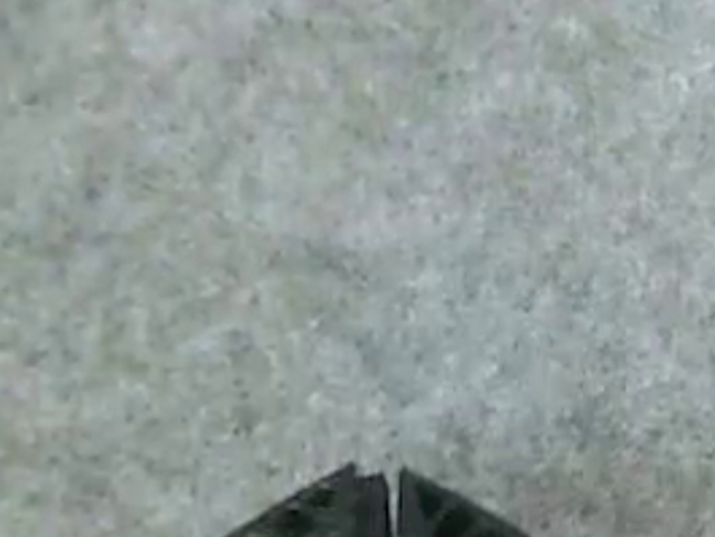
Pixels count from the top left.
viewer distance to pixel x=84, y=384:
14 centimetres
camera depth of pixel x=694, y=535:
14 centimetres
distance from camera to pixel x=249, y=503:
14 centimetres
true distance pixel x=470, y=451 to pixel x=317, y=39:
5 centimetres
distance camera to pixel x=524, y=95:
15 centimetres
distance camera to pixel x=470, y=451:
14 centimetres
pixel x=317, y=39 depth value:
15 centimetres
